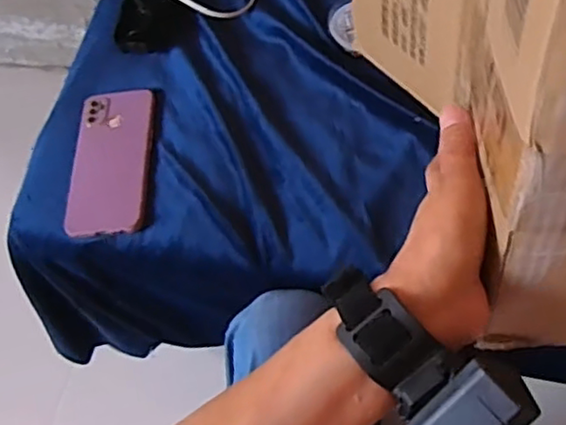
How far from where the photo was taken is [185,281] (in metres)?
0.59

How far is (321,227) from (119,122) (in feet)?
0.79

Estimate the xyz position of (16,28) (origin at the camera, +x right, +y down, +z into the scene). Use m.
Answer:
(-0.555, -0.383, 1.296)

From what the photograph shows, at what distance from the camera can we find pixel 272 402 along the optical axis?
0.32 metres

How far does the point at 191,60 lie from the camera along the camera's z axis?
661 mm

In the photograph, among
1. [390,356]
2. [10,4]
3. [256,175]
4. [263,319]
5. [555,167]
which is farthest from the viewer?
[10,4]

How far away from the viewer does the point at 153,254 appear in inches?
22.78

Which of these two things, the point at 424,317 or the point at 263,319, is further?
the point at 263,319

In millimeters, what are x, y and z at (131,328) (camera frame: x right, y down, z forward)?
(-172, 132, 712)

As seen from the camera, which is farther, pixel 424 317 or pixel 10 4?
pixel 10 4

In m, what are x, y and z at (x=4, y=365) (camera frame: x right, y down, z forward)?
(-0.779, 0.427, 1.723)

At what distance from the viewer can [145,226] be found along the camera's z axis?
1.916 ft

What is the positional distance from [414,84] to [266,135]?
14.4 centimetres

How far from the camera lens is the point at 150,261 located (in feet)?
1.93

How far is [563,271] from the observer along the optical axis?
1.053 ft

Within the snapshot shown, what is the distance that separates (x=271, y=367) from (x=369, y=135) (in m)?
0.32

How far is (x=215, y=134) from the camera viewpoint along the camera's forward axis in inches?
23.96

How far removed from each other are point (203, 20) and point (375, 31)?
0.21 m

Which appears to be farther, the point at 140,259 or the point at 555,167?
the point at 140,259

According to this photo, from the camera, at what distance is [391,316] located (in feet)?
1.01

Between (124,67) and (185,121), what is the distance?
10.0cm

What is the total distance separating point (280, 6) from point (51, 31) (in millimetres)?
787

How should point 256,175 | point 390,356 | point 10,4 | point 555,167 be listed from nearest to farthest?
1. point 555,167
2. point 390,356
3. point 256,175
4. point 10,4
